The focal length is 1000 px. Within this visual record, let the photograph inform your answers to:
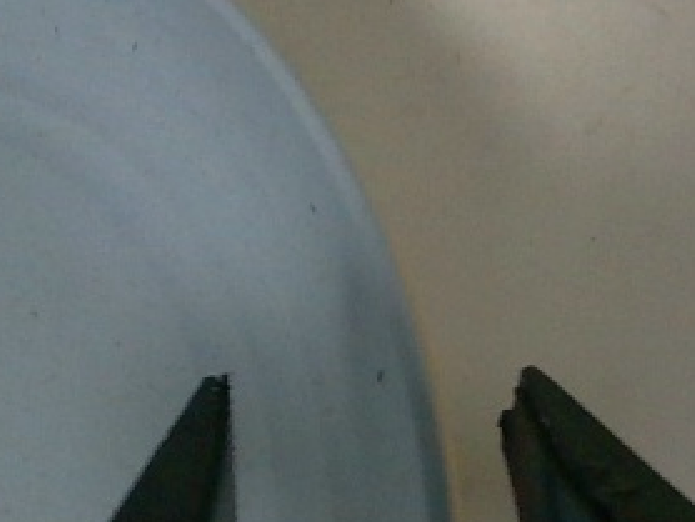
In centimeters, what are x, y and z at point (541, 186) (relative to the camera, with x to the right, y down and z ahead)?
(3.0, -1.2, 16.2)

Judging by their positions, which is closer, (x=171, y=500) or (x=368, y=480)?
(x=171, y=500)

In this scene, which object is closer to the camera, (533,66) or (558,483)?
(558,483)

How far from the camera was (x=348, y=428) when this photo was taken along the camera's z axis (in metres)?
0.140

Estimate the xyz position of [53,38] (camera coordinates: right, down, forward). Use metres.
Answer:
(-0.052, -0.039, 0.169)

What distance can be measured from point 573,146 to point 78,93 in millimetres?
83

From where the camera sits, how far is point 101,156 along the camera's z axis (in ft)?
0.551

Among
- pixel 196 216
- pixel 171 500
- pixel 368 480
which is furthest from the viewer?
pixel 196 216

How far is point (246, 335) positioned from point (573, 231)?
5.3cm

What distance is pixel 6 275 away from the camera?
0.171 meters

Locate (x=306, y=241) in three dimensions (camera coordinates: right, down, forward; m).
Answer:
(-0.006, -0.003, 0.146)

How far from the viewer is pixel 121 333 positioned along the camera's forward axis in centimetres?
16.3

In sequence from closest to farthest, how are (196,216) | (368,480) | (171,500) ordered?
(171,500) → (368,480) → (196,216)

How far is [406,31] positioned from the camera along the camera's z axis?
0.174 meters

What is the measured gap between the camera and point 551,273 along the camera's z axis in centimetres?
15.9

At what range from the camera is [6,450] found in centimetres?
16.5

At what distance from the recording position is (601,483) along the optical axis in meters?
0.088

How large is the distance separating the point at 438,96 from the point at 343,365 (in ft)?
0.175

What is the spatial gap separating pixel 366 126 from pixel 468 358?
0.043 metres

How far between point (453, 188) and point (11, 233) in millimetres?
77

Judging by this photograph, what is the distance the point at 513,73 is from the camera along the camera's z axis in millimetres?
166

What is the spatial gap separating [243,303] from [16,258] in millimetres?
46

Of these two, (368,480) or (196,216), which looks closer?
(368,480)
